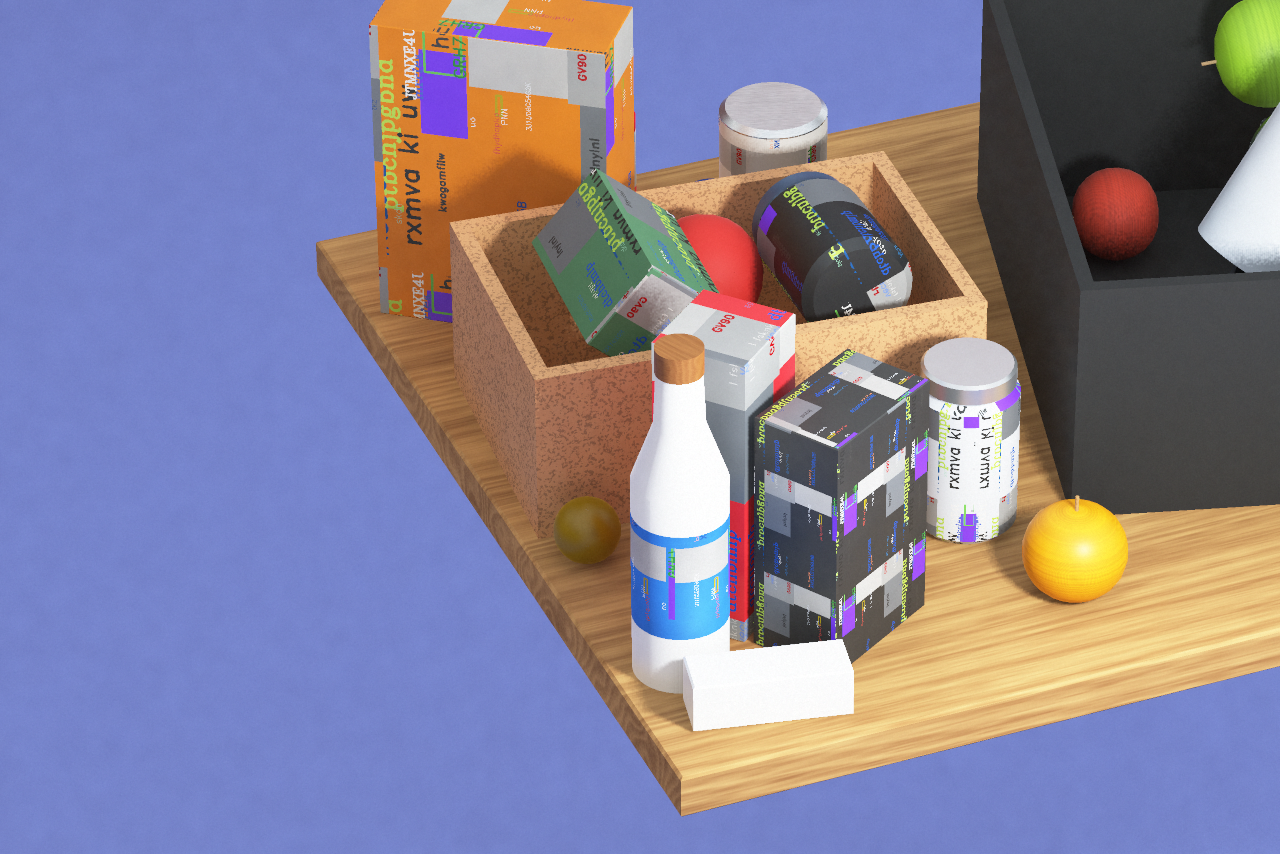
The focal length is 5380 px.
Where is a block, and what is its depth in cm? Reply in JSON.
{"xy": [768, 685], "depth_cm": 323.1}
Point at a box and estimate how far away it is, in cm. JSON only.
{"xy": [841, 506], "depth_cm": 322.1}
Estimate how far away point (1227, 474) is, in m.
3.42
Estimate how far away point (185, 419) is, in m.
5.12
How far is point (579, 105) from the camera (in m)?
3.51
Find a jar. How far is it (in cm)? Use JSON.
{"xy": [828, 249], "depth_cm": 341.9}
